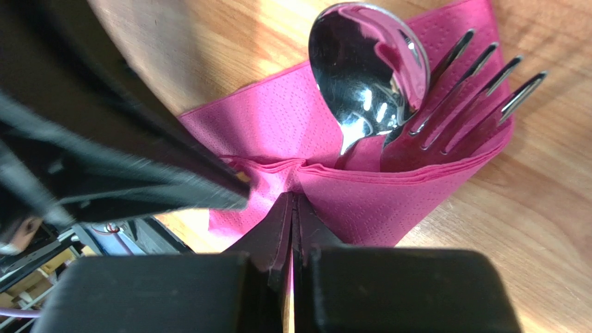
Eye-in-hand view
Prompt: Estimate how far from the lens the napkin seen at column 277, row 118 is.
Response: About 0.128m.

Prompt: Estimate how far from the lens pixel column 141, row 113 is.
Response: About 0.114m.

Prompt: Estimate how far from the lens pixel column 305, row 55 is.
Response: About 0.105m.

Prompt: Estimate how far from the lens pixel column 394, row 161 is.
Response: About 0.103m.

